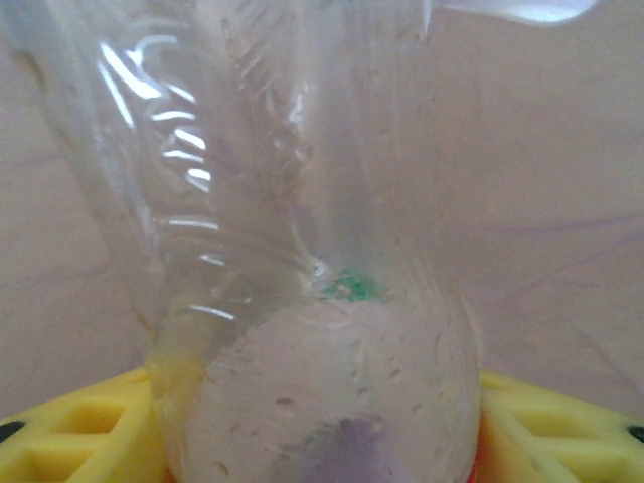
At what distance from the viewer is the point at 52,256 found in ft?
0.488

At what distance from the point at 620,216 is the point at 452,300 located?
107mm

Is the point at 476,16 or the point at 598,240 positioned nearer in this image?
the point at 476,16

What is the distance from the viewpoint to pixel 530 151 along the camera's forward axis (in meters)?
0.156

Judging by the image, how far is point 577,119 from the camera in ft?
0.437

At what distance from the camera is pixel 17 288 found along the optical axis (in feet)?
0.459

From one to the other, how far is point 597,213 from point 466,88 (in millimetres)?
69

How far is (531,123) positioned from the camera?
14.7 cm

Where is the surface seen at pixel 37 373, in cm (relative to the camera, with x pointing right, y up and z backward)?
(-11.0, -5.2, -15.3)

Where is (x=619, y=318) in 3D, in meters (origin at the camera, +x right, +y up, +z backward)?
(0.125, -0.032, -0.164)

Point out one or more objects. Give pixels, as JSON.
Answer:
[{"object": "clear plastic bottle", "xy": [302, 252]}]

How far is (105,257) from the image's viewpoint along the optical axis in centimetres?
17.2

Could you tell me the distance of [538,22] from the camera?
119 millimetres

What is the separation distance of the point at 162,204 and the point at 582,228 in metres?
0.176

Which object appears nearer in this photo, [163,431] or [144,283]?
[163,431]

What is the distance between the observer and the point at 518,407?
70mm

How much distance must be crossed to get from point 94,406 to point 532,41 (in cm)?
15.3

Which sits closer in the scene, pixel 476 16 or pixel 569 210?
pixel 476 16
